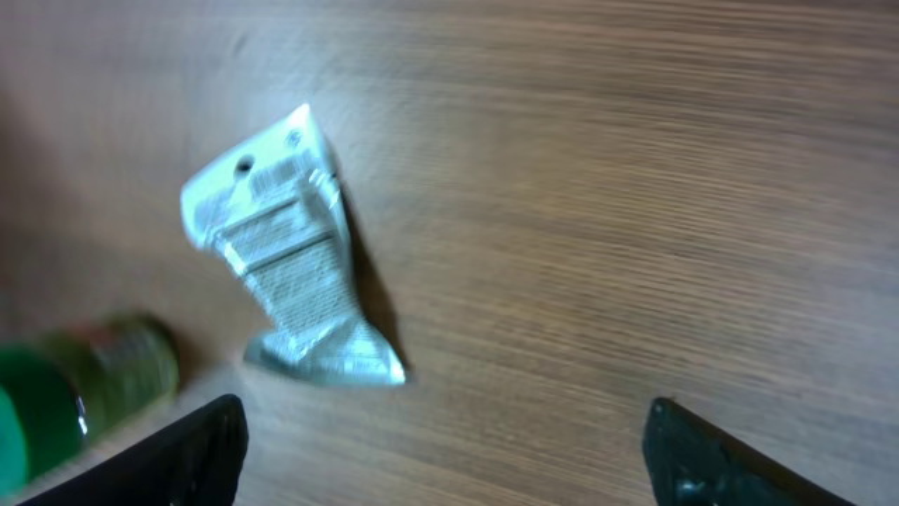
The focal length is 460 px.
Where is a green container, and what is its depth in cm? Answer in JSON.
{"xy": [82, 378], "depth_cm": 21.1}
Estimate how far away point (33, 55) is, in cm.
26.2
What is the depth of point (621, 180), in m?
0.197
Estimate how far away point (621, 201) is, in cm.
19.8
